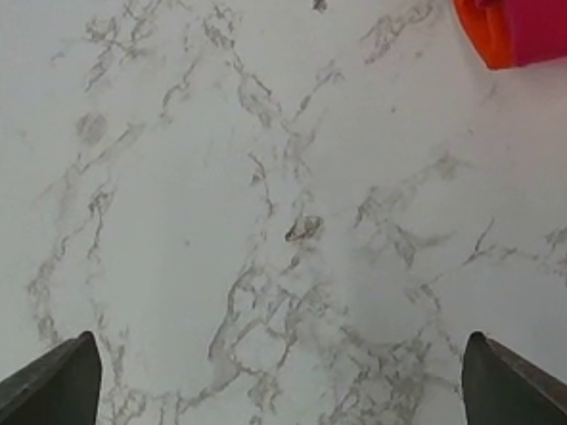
**Which is further off, point x=426, y=244 or point x=140, y=192?**
Point x=140, y=192, I'd say.

**What's the distance between point x=426, y=244 and point x=468, y=66?**
Best guess: 0.061 m.

**What's the camera depth reading for point x=397, y=56?**
Roughly 0.256 m from the viewpoint.

**What's the depth to point x=253, y=100?**
Maybe 0.268 m.

**How far away from the viewer does point x=468, y=66 sit?**
Approximately 0.247 m.

**Taking depth into account, what's the distance between point x=253, y=100 and point x=355, y=23?**
Approximately 0.044 m.

**Determine whether point x=355, y=23 is positioned farther from the camera than point x=498, y=335. Reply YES or NO.**
YES

